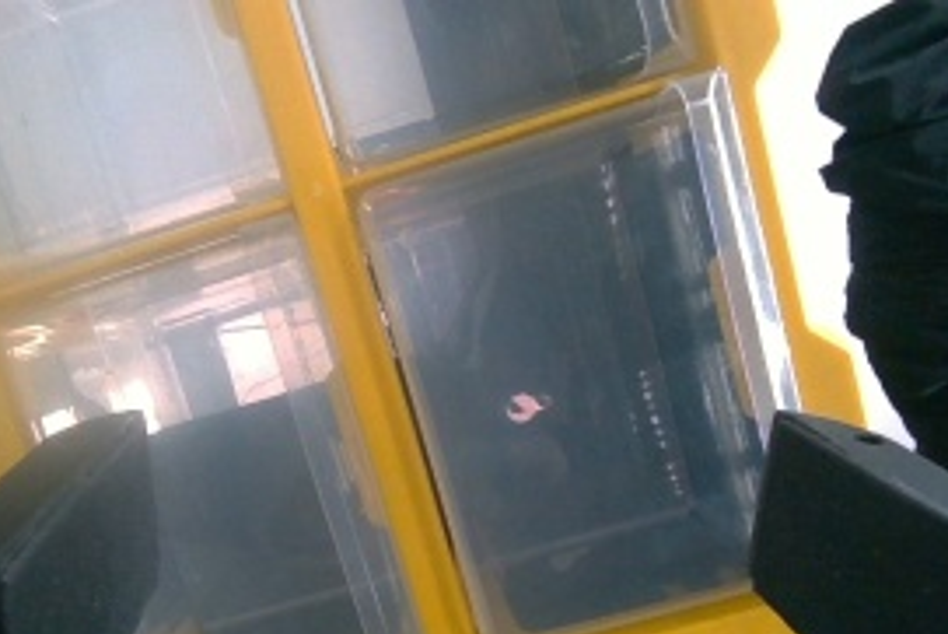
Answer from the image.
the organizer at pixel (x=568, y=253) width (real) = 8 cm
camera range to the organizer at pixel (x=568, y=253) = 17 cm
